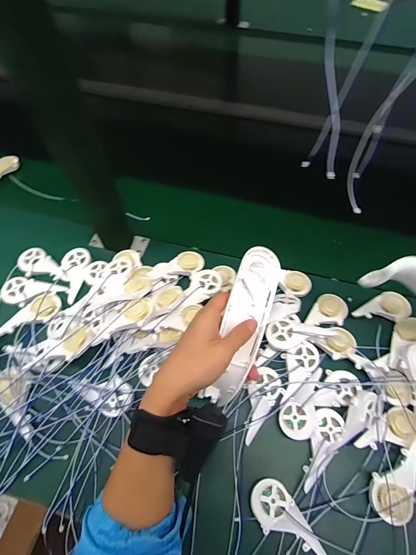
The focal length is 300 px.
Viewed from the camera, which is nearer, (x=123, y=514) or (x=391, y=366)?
(x=123, y=514)

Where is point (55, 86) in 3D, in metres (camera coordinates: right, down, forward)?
(-0.149, -0.188, 0.290)

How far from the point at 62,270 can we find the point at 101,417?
0.794ft

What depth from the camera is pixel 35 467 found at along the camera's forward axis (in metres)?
0.381

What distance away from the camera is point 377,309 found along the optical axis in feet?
1.529

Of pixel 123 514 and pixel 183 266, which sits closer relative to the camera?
pixel 123 514

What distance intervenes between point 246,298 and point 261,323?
0.034 m

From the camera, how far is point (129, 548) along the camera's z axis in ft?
0.901

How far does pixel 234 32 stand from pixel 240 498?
124.1 centimetres

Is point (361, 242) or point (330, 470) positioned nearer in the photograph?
point (330, 470)

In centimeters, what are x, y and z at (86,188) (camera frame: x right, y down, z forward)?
(-15.7, -11.6, 38.9)

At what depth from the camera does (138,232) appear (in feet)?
1.887

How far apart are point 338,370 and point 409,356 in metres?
0.092

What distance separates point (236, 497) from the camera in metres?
0.363

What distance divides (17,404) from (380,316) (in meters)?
0.518

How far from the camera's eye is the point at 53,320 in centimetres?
45.0

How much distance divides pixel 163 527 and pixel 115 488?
2.41 inches

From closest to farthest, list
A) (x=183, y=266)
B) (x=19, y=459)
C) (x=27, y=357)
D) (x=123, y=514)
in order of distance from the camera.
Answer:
(x=123, y=514), (x=19, y=459), (x=27, y=357), (x=183, y=266)

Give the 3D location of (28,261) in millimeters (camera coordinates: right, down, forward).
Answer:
(-298, -29, 505)

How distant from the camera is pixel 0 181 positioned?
0.621 metres

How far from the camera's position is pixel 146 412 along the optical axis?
296 millimetres

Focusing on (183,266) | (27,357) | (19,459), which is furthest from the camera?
(183,266)

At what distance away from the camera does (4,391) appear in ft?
1.303
